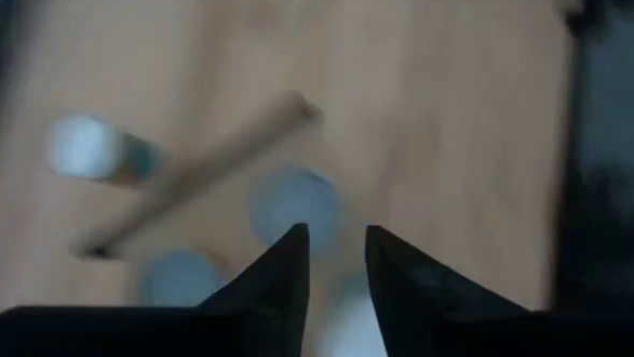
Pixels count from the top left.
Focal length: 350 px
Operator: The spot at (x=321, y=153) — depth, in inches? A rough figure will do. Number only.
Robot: 17
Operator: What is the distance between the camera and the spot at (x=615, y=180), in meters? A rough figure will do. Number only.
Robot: 0.41
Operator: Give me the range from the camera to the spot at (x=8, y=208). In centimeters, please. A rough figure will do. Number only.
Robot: 43
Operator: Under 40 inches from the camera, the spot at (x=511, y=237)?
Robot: Yep
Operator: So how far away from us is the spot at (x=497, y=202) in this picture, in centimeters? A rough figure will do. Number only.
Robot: 42
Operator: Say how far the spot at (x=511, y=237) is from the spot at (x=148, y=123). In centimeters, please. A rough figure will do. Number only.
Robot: 47
